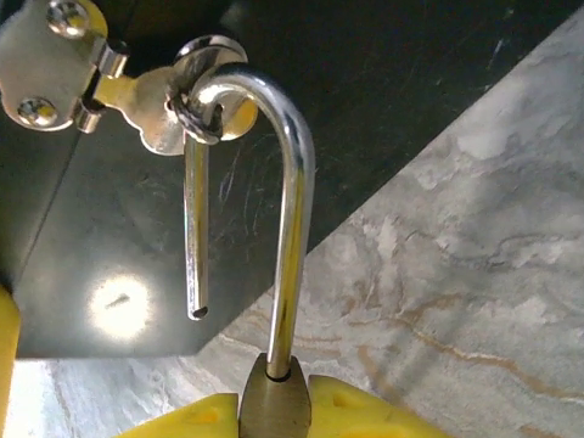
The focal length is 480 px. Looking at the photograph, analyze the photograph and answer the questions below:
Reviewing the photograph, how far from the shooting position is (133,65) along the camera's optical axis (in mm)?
65

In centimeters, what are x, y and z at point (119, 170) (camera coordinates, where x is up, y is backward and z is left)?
(0.9, -8.3, 3.1)

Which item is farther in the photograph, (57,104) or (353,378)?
(353,378)

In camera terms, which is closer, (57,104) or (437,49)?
(57,104)

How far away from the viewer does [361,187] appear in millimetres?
115

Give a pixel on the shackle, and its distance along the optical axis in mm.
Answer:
[292, 183], 63 mm

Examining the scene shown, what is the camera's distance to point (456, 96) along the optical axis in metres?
0.098

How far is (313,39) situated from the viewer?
73mm

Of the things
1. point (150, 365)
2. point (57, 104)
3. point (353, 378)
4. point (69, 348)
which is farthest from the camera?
point (150, 365)

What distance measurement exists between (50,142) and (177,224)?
3.5cm

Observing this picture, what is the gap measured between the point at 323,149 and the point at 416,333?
1.75 inches

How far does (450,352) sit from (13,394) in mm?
482

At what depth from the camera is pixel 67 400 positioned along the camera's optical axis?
297 mm

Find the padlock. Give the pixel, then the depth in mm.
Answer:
(275, 389), 85 mm

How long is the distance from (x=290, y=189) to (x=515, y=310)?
0.171ft

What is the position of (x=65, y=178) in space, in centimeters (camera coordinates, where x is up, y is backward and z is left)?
(0.7, -8.0, 3.9)

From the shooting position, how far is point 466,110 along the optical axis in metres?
0.102

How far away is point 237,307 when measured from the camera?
15.1 cm

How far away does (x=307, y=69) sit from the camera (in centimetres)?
7.8
